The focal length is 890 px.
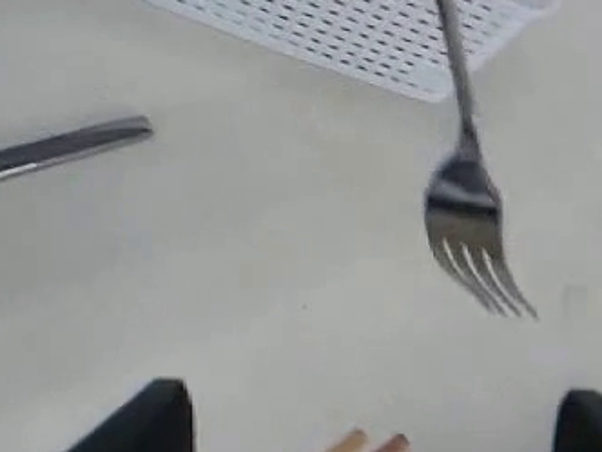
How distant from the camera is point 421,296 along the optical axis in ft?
1.379

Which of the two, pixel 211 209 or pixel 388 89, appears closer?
pixel 211 209

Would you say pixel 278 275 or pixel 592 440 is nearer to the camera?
pixel 592 440

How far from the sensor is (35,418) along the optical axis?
1.097 feet

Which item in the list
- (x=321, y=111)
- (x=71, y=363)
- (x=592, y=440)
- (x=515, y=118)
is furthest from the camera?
(x=515, y=118)

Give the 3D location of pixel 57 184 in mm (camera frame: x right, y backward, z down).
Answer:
(-101, -381, -17)

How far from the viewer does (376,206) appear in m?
0.436

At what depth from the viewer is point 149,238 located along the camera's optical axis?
0.384m

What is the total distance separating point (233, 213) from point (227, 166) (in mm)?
24

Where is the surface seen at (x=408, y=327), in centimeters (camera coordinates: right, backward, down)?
(5.0, -41.0, 4.7)

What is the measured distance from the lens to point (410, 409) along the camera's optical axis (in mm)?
391

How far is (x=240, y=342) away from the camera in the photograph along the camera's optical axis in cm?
37.7

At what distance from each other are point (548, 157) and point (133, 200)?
9.35 inches

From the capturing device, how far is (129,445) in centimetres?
9.6

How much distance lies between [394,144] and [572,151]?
0.116m

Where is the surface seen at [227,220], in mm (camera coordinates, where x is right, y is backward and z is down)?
(-33, -402, -2)

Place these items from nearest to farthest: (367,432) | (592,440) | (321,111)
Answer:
1. (592,440)
2. (367,432)
3. (321,111)

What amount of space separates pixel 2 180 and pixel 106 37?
0.300ft

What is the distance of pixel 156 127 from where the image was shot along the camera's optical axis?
0.411 meters

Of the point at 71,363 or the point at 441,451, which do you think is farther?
the point at 441,451

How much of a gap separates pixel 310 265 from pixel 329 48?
0.112 metres

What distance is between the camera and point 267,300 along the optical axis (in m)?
0.390

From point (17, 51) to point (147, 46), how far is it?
59 mm
